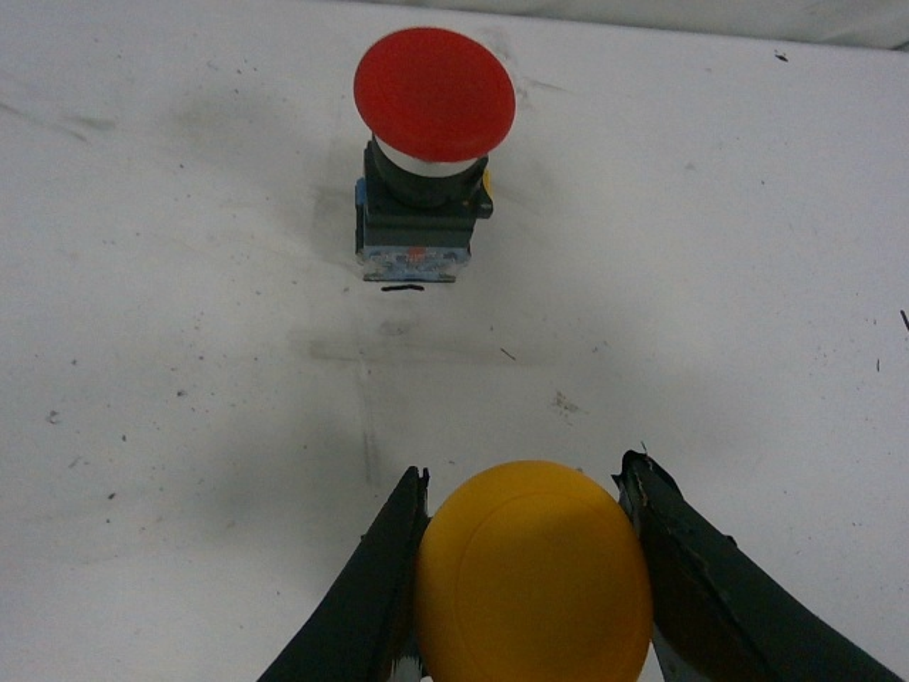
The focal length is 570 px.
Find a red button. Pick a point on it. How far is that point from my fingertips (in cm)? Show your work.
Where the fingertips would meet: pixel (500, 475), depth ~ 10.0 cm
Red button: pixel (433, 93), depth ~ 13.0 cm
Ahead = object depth - fingertip depth = 13.0 - 10.0 = 3.0 cm
Right of the fingertips ~ -1.3 cm
Down from the fingertips ~ -8.1 cm
Distance = sqrt(ahead**2 + right**2 + down**2) = sqrt(3.0**2 + (-1.3)**2 + (-8.1)**2) = 8.7 cm
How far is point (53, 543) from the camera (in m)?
0.150
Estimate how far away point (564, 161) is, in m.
0.224
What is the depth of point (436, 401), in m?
0.182
